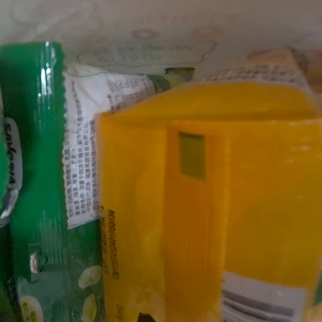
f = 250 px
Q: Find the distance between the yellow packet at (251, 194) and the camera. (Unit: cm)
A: Maybe 8.7 cm.
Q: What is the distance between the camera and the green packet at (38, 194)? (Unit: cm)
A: Estimated at 8.4 cm.
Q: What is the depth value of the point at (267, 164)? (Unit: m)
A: 0.085 m from the camera.
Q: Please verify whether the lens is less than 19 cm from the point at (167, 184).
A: Yep.
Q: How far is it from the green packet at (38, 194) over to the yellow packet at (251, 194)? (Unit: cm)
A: Estimated: 6.8 cm.
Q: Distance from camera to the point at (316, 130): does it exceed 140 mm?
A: Nope.
